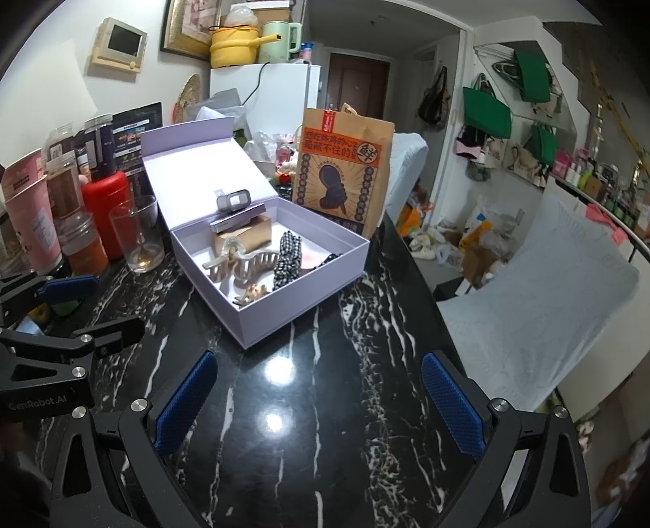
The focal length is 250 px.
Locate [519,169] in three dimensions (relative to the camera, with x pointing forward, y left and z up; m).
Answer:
(1.568, -1.802, 0.974)

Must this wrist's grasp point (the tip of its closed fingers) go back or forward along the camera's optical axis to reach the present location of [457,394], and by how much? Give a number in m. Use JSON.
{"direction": "back", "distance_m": 0.057}

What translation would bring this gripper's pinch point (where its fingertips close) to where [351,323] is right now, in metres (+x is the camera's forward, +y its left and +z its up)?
(0.181, -0.039, -0.021)

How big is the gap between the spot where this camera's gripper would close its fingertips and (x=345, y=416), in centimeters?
13.0

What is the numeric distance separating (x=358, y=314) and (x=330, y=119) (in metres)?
0.305

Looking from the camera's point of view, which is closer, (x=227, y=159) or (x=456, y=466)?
(x=456, y=466)

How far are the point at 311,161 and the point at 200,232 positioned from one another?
225 mm

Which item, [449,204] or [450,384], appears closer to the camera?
[450,384]

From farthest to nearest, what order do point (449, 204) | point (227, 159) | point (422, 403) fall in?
1. point (449, 204)
2. point (227, 159)
3. point (422, 403)

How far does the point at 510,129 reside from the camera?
48.57 inches

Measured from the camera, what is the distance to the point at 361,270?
384 millimetres

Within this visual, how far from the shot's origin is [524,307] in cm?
55.1

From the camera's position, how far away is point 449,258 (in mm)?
1823

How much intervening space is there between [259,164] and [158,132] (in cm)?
24.0

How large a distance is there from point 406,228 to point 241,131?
1634mm

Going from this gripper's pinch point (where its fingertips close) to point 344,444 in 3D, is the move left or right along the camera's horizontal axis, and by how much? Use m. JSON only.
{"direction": "right", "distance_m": 0.021}

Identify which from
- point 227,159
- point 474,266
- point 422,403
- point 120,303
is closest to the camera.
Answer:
point 422,403

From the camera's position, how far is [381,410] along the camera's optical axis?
22.0 centimetres

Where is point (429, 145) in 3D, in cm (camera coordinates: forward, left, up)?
(197.1, -103.8, 125.1)

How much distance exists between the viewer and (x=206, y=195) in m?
0.396

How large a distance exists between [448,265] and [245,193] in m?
1.832

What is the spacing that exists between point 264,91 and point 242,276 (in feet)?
3.258

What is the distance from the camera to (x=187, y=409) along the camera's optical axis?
0.239 feet

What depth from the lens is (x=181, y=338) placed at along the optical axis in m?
0.261

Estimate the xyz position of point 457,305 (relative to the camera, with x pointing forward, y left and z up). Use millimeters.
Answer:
(733, -452, -94)

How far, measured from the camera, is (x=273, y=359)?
0.845 feet

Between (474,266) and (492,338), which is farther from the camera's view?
(474,266)
